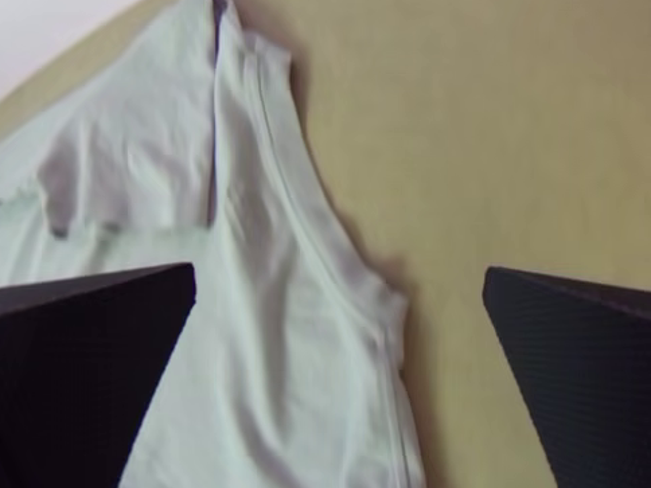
Q: which is deeper the spot at pixel (371, 149) or the spot at pixel (104, 410)
A: The spot at pixel (371, 149).
Q: I want to know how far the spot at pixel (596, 248) is from the camera.
A: 9 in.
Q: Tell me how far into the scene the spot at pixel (505, 264) sits, measured from the camera.
A: 9 in.
Q: Tell me the distance from the camera to the spot at pixel (614, 234).
A: 9 in.
Q: How far away does the spot at pixel (418, 374) sit from the point where this was shot?
A: 9 in.
